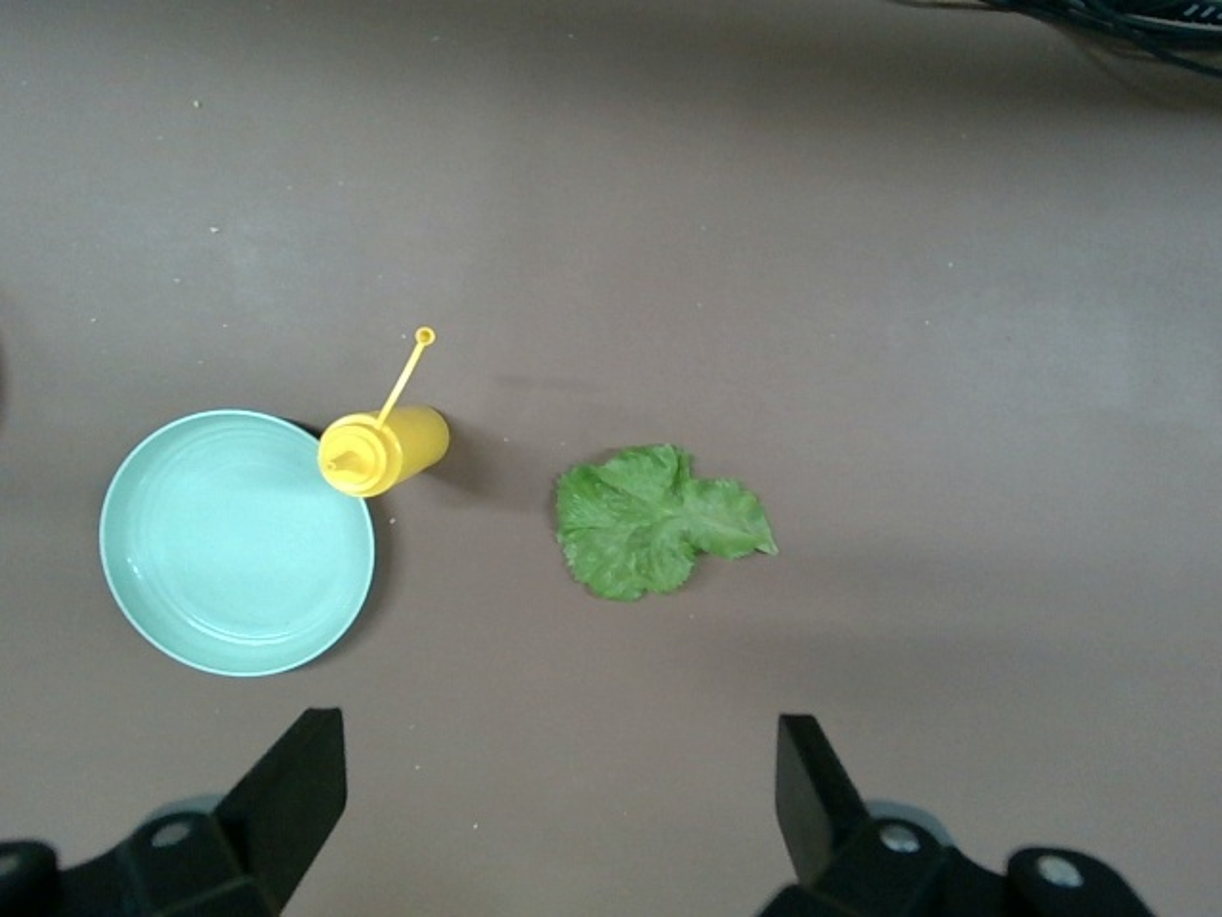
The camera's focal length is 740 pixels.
I'm wondering whether the lettuce leaf is less wide than 8cm.
nope
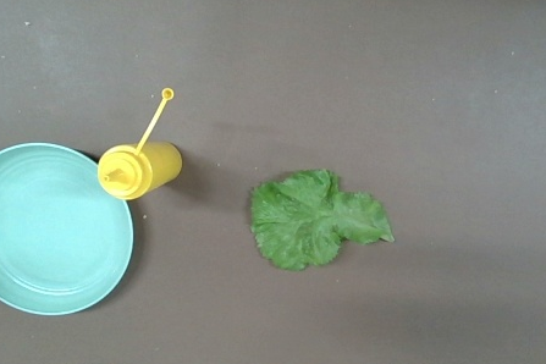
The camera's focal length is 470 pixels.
I'm wondering whether the ruffled green lettuce leaf is less wide than 19cm.
yep
